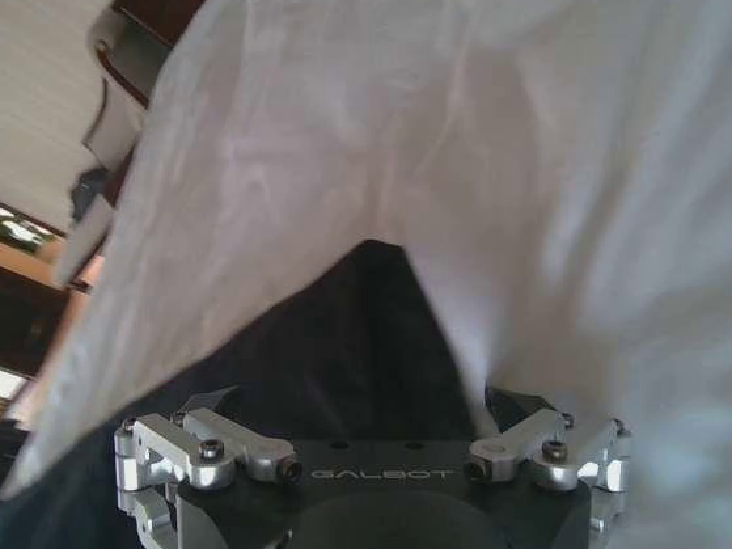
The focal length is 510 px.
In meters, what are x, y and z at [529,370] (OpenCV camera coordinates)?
(0.061, 0.036, 0.193)

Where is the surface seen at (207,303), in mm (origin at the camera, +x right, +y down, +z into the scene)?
(-134, 24, 427)

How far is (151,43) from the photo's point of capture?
2.958 m

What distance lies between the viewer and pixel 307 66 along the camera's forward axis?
0.482 metres

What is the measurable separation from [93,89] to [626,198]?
3953 millimetres

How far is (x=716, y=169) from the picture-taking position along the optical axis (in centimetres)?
17.2

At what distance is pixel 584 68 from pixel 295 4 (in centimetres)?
47.1

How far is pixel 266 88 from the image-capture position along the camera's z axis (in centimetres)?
54.1

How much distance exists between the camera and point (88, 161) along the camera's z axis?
3.762 m

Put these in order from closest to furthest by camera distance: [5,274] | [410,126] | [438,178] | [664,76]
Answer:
[664,76]
[438,178]
[410,126]
[5,274]

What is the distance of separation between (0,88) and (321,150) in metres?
3.963

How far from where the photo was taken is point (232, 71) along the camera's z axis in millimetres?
710

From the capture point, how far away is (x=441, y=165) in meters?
0.284

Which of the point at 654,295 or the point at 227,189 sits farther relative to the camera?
the point at 227,189

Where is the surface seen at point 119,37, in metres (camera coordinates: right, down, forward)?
(-1.297, -1.251, 2.626)

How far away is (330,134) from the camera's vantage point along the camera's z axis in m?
0.398

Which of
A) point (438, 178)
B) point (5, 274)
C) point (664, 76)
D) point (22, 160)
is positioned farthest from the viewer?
point (5, 274)

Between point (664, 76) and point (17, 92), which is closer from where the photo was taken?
point (664, 76)

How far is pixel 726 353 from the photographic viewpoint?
150mm

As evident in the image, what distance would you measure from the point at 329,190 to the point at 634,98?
208mm

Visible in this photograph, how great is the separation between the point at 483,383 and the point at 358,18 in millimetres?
360

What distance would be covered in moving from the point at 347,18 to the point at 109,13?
9.175 ft

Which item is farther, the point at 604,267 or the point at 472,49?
the point at 472,49
